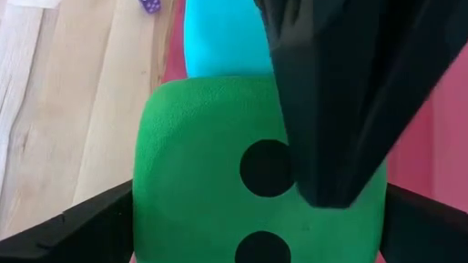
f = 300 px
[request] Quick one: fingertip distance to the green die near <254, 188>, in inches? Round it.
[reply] 1 in
